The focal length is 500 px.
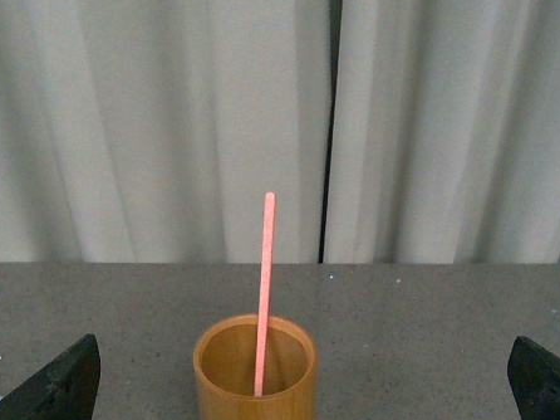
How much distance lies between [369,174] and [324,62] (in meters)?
0.139

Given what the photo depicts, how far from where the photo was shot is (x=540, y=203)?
0.636m

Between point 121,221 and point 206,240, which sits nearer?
point 121,221

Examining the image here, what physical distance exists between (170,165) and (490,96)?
0.371 m

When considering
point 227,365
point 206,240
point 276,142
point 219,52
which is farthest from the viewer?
point 206,240

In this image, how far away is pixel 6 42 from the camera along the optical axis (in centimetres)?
54.7

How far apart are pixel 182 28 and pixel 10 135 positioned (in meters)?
0.244

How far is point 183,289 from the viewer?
0.594 m

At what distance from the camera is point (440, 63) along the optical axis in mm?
566

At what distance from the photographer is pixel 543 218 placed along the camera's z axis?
0.642m

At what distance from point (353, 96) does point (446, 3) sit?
132 millimetres

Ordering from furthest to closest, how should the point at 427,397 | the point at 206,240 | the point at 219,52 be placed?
1. the point at 206,240
2. the point at 219,52
3. the point at 427,397

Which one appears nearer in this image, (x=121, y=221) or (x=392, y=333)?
(x=392, y=333)

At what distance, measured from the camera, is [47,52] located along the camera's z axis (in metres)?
0.521

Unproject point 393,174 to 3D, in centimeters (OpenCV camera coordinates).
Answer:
(14.4, -4.5, 64.9)

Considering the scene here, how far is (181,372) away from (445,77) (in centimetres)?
42.0

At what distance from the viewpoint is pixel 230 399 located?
0.287m

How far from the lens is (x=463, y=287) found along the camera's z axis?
1.994 feet

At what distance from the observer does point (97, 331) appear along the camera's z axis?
20.66 inches

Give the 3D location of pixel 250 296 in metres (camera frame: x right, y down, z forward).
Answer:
(-0.035, 0.101, 0.583)

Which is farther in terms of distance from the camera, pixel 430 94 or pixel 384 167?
pixel 384 167

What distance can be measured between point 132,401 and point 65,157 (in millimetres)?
304

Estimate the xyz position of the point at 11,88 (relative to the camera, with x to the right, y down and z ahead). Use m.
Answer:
(-0.312, -0.141, 0.571)
